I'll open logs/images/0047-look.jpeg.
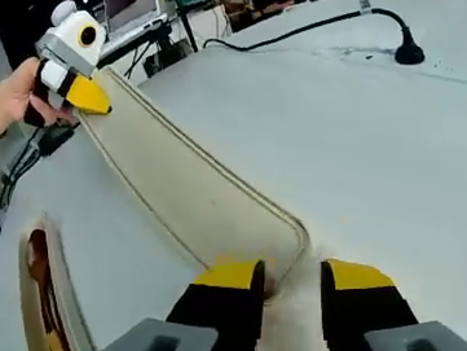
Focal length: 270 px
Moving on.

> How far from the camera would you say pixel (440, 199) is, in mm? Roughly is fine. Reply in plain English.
Looking through the camera, pixel (440, 199) is about 122 mm away.
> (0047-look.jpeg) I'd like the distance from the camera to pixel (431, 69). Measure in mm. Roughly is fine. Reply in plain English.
Pixel (431, 69) appears at a camera distance of 215 mm.
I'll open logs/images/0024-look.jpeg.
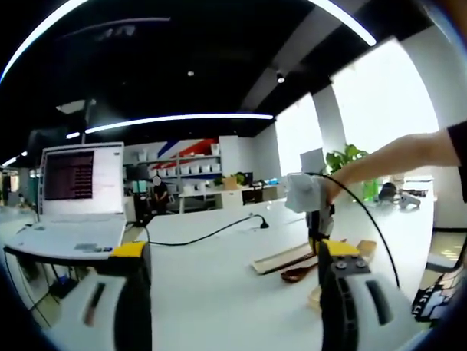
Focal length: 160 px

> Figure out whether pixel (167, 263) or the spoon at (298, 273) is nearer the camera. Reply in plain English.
From the camera's viewpoint, the closer of the spoon at (298, 273) and pixel (167, 263) is the spoon at (298, 273).
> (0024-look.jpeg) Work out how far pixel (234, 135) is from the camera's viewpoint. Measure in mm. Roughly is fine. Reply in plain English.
Pixel (234, 135) appears at a camera distance of 5334 mm.
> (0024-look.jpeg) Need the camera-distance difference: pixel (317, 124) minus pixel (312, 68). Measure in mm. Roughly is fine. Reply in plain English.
Subtracting the depth of pixel (312, 68) from that of pixel (317, 124) gives 583 mm.
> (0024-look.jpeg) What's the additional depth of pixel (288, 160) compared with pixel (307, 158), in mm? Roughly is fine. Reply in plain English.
How much farther pixel (288, 160) is than pixel (307, 158) from the camera: 1052 mm.
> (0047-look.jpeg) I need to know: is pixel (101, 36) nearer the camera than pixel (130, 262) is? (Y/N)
N
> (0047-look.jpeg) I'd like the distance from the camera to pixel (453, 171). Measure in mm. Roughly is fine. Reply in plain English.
Measured from the camera, pixel (453, 171) is 129 mm away.
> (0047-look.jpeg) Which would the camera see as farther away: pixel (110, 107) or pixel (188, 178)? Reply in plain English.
Comparing how far pixel (110, 107) and pixel (188, 178) are from the camera, the farther is pixel (110, 107).
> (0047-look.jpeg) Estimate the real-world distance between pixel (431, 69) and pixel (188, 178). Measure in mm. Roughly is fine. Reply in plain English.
Going straight from pixel (431, 69) to pixel (188, 178) covers 263 mm.
